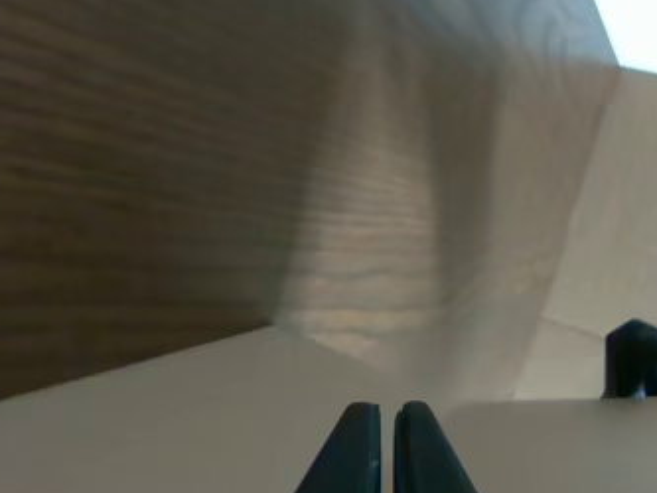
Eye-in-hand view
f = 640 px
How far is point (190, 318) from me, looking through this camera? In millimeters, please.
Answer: 263 millimetres
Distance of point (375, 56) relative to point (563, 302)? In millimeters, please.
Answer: 738 millimetres
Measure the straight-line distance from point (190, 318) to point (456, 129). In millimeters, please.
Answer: 254 millimetres
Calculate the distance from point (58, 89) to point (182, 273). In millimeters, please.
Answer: 90 millimetres
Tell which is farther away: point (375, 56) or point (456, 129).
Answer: Point (456, 129)
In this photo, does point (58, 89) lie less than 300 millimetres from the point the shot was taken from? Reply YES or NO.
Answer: YES
